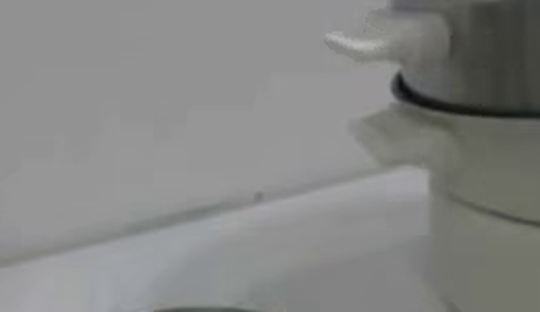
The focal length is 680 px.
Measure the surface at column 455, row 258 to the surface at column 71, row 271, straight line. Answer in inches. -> 15.1 in
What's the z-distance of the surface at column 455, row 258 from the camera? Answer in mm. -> 430 mm
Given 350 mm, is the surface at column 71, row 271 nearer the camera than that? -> no
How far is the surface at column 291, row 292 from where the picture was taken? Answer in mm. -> 539 mm
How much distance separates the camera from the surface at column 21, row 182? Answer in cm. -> 70.4 cm
